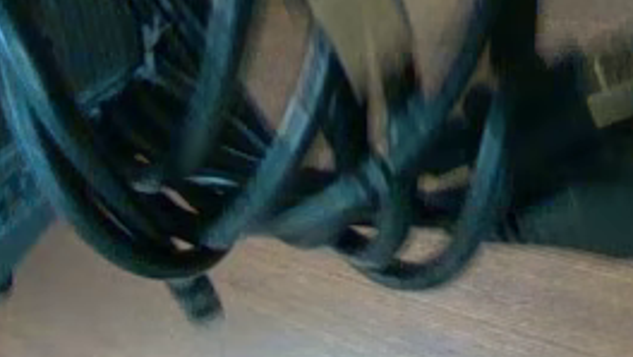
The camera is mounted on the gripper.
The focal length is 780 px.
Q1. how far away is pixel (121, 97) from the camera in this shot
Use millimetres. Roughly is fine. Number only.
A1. 168

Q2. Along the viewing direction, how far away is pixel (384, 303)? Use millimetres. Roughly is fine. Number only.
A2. 482

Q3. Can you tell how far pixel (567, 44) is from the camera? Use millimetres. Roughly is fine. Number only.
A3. 437

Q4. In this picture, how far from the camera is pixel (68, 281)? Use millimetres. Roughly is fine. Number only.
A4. 716

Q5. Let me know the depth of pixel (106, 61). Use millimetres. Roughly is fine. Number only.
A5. 163

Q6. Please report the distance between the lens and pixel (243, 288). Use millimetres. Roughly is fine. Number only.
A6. 568

